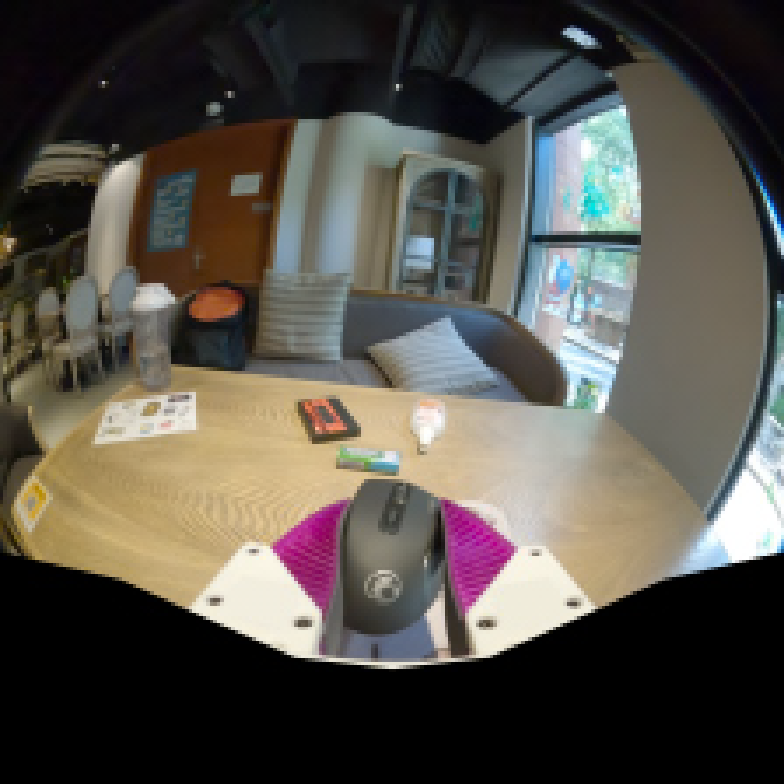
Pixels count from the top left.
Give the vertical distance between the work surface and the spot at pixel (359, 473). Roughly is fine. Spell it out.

zero millimetres

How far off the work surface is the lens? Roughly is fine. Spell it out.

two hundred sixty-four millimetres

